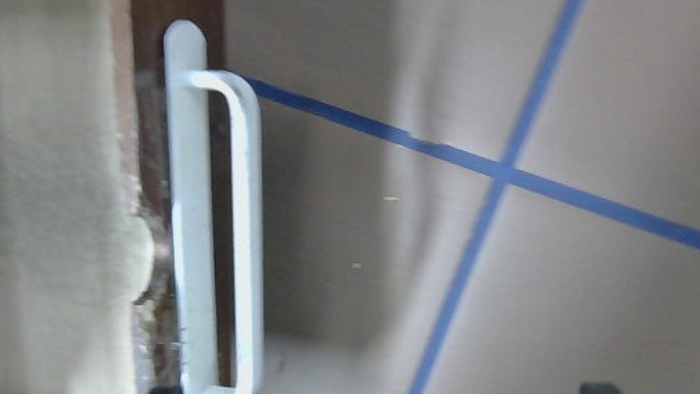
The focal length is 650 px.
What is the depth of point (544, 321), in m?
0.40
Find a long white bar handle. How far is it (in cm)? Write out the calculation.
Location: (190, 81)
Endpoints: (171, 232), (260, 228)
Apparent size = sqrt((260 - 171)^2 + (232 - 228)^2) = 89 px
Real size ≈ 4.0 cm
Depth = focal length * real size / apparent size = 650 * 4.0 / 89 = 29.2 cm
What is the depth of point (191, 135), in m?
0.29
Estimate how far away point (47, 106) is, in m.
0.35
